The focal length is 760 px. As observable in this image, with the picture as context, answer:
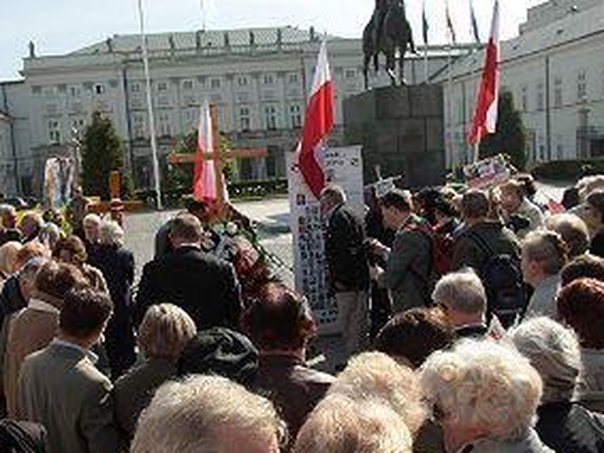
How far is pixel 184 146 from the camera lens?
57578 millimetres

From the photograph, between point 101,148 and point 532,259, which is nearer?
point 532,259

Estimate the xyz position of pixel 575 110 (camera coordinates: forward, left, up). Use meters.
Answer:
(60.87, -20.73, 8.83)

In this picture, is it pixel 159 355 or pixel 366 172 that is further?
pixel 366 172

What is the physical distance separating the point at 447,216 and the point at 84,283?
408 centimetres

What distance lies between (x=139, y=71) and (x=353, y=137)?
6753cm

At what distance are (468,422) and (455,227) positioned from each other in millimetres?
5246

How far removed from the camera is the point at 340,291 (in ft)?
25.7

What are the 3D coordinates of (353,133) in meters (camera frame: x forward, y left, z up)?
(15.22, -0.98, 1.82)

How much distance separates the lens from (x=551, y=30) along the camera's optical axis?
2632 inches

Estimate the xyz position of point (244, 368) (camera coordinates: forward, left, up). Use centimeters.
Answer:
(322, 25, -61)

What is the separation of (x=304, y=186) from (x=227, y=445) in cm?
745

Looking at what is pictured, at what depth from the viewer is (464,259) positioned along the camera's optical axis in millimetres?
5961

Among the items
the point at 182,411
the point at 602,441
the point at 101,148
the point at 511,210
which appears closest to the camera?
the point at 182,411

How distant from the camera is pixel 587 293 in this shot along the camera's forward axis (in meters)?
3.17

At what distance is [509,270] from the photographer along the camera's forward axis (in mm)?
5835

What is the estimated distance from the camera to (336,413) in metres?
1.75

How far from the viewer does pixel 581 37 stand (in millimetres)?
59664

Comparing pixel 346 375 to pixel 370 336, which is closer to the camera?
pixel 346 375

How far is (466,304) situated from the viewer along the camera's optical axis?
3.91m

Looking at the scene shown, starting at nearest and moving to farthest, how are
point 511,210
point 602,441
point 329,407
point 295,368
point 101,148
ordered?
point 329,407 < point 602,441 < point 295,368 < point 511,210 < point 101,148

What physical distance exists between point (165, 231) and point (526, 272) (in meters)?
3.18

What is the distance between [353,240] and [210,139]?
5.59m
